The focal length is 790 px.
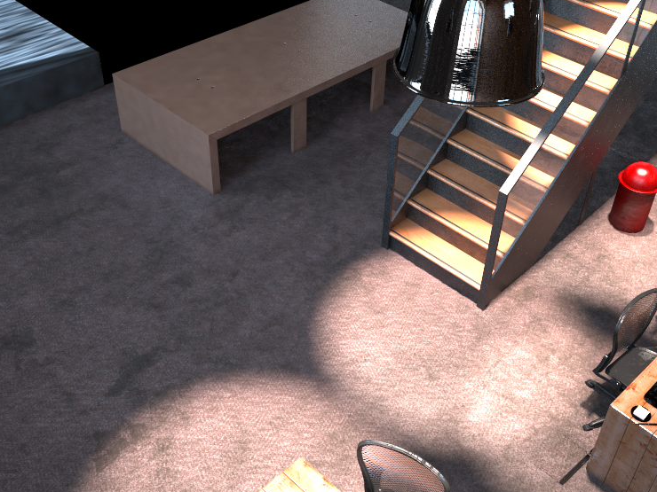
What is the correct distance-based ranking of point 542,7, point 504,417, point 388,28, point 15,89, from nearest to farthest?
point 542,7, point 504,417, point 15,89, point 388,28

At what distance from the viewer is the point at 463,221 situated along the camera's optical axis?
715cm

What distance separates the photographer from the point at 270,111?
8.07 m

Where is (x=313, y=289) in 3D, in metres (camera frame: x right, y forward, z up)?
(-0.13, 7.07, -0.39)

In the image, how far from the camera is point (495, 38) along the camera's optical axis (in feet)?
6.64

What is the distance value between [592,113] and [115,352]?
14.6 feet

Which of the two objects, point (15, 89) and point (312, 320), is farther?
point (15, 89)

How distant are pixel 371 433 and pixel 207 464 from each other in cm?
121

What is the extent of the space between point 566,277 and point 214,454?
3586 mm

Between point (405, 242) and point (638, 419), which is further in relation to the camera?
point (405, 242)

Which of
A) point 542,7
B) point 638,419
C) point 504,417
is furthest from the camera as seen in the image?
point 504,417

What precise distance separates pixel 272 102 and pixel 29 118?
3022mm

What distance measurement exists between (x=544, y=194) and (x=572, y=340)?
1268mm

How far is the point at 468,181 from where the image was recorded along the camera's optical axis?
7247 millimetres

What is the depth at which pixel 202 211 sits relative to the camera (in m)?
7.87

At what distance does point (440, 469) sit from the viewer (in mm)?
5690

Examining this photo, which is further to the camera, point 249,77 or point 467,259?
point 249,77

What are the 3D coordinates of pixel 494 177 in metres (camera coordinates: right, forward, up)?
(1.52, 7.18, 0.63)

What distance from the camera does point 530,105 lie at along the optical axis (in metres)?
7.15

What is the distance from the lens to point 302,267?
7.28 m

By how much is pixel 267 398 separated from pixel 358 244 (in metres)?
1.99

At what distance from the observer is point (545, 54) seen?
7.27 meters

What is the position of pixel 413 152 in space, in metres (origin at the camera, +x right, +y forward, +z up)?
(0.76, 7.05, 0.84)
